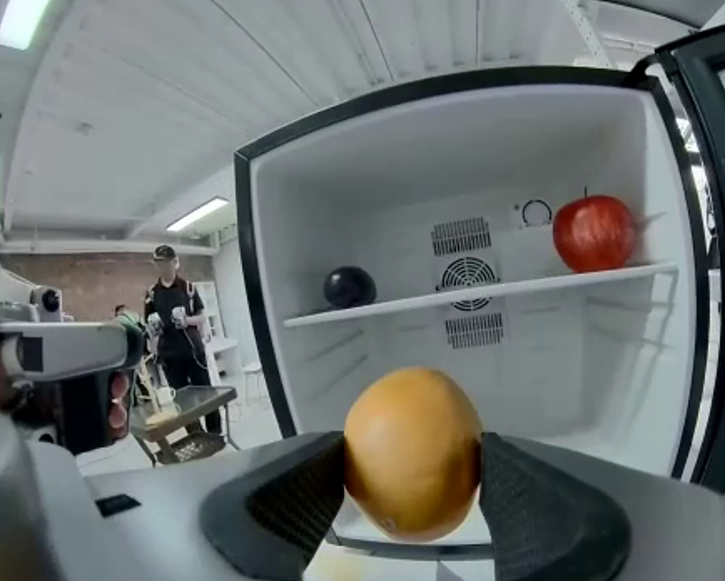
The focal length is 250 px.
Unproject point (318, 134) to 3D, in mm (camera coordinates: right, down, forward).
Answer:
(-42, -134, 204)

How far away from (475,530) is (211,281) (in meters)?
5.410

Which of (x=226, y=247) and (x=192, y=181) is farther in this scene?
(x=226, y=247)

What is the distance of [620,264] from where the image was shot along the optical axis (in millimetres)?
150

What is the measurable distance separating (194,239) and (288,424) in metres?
5.149

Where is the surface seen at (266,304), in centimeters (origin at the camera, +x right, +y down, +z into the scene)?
(-8.8, 1.2, 22.9)

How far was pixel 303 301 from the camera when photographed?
0.267 metres

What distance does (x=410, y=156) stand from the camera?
24.3cm

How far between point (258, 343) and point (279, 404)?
63 millimetres

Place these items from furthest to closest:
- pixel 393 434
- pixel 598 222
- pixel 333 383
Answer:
pixel 333 383, pixel 598 222, pixel 393 434

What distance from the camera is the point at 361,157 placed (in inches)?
9.45

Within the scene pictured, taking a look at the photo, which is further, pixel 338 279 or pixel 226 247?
pixel 226 247

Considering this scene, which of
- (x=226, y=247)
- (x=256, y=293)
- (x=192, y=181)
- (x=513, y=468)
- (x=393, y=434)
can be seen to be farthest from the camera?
(x=226, y=247)

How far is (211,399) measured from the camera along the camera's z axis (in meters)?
1.322

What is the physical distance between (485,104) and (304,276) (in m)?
0.234

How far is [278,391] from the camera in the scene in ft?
0.757

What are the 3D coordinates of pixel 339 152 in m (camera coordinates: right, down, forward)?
(-0.024, -0.130, 0.228)

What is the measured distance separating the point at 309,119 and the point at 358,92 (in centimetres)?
243.4

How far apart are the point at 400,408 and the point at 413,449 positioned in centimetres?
1.6

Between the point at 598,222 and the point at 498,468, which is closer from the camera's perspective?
the point at 498,468

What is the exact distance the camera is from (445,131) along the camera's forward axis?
200mm

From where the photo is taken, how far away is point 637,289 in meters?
0.163

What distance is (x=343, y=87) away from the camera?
1.927m
